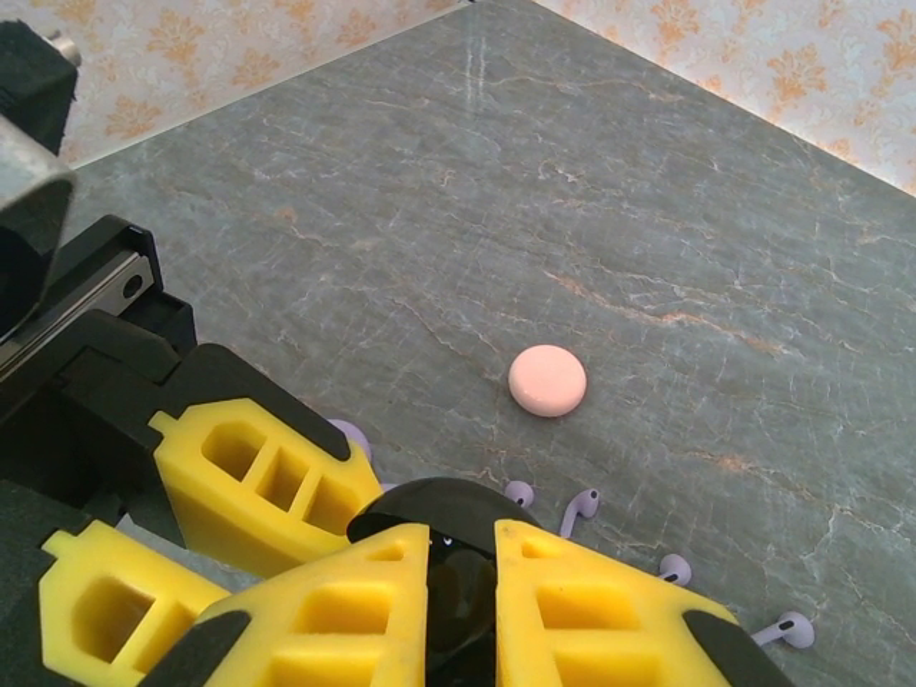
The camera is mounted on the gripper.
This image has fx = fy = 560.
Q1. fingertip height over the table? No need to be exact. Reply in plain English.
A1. The tool tip's height over the table is 9 inches.

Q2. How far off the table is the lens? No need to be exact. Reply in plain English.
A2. The lens's height over the table is 13 inches.

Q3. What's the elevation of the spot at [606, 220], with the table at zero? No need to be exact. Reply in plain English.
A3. The spot at [606, 220] is 0 inches above the table.

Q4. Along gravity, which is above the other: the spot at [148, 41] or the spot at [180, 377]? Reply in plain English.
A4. The one that's higher is the spot at [180, 377].

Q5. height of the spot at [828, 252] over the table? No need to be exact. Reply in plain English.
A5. Measured up from the table, the spot at [828, 252] is at 0 inches.

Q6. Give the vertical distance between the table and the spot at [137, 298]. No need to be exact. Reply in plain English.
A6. Relative to the table, the height of the spot at [137, 298] is 8 inches.

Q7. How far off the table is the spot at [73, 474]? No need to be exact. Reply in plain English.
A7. Measured up from the table, the spot at [73, 474] is at 8 inches.

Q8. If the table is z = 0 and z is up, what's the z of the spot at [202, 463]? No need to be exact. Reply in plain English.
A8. The spot at [202, 463] is 9 inches above the table.

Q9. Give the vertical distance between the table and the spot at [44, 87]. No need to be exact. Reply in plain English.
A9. Relative to the table, the height of the spot at [44, 87] is 11 inches.

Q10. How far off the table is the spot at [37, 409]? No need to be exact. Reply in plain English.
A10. Relative to the table, the height of the spot at [37, 409] is 9 inches.

